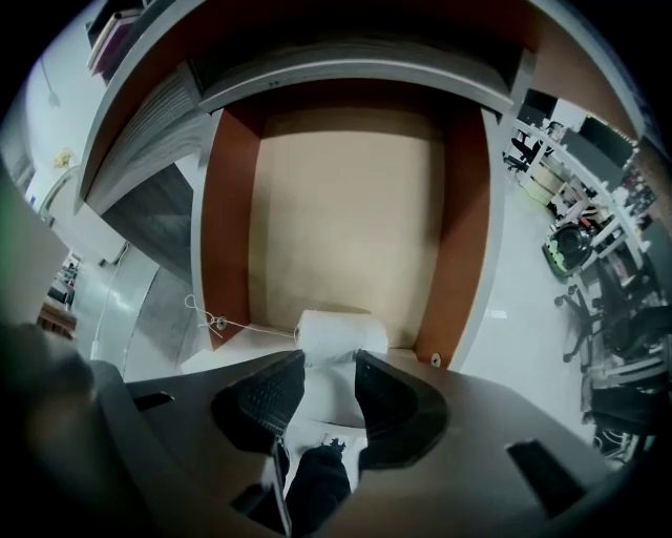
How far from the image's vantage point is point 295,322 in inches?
5.78

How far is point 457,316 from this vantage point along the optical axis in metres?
0.086

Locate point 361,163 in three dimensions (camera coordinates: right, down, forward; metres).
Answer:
(0.023, -0.091, 0.117)

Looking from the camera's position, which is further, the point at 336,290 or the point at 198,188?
the point at 336,290

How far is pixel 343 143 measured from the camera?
0.379 ft

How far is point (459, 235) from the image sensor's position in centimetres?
9.4

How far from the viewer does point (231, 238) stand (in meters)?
0.117

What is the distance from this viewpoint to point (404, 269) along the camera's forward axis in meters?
0.128

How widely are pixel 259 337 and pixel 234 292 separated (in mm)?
48

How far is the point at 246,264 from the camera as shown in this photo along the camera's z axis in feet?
0.459

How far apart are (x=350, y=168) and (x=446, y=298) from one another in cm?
13.0

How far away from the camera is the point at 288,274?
141 millimetres

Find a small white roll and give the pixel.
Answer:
(342,329)

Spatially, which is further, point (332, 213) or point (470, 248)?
point (332, 213)

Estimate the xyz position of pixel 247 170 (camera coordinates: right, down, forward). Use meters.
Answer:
(-0.079, -0.091, 0.118)

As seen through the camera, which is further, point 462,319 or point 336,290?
point 336,290

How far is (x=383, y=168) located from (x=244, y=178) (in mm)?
122

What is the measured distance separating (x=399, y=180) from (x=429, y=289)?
0.098 m

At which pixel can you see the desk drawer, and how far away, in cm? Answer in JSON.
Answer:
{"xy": [347, 210], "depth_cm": 12.6}
